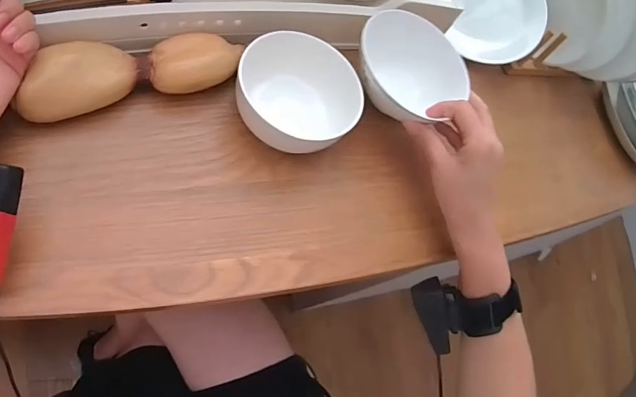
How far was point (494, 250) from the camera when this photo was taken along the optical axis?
0.350 metres

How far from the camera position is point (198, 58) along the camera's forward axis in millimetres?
331

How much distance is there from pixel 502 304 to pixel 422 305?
78 mm

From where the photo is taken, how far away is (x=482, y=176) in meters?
0.340

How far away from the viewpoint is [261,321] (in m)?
0.527

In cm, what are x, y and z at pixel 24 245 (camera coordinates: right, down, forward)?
(-19.8, 3.6, 25.7)

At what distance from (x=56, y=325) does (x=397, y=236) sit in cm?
83.4

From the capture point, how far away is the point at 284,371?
29.00 inches

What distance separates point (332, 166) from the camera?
37.6 cm

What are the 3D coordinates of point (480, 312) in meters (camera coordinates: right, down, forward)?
(0.143, 0.096, 0.358)

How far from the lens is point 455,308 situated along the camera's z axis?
380 mm

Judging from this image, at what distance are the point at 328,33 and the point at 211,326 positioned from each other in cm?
34.8

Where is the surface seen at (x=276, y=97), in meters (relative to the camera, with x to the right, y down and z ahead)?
(-0.034, -0.086, 0.375)

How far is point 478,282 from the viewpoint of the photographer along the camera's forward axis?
351 mm

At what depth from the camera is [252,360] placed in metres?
0.498
